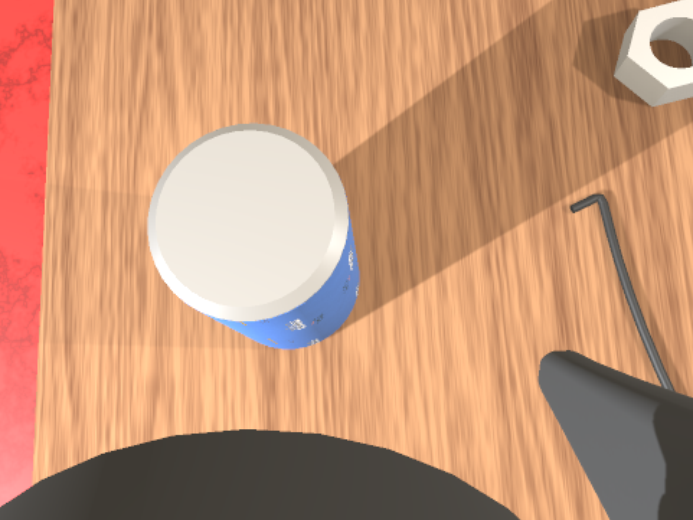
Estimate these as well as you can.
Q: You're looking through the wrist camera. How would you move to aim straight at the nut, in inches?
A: Right by 6.9 in / up by 1.3 in
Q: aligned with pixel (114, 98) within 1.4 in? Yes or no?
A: No
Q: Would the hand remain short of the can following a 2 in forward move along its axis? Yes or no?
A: Yes
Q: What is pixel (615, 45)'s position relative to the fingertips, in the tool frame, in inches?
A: Right by 6.9 in / up by 1.6 in / forward by 9.8 in
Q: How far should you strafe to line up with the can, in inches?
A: Right by 0.2 in
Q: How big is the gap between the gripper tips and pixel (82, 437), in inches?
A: Approximately 10.0 in
